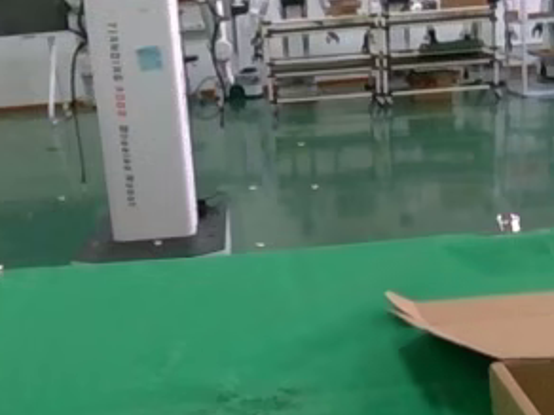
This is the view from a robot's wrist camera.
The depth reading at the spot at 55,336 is 0.71 metres.
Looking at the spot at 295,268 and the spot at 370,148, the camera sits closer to the spot at 295,268.
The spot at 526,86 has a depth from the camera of 5.89 metres.
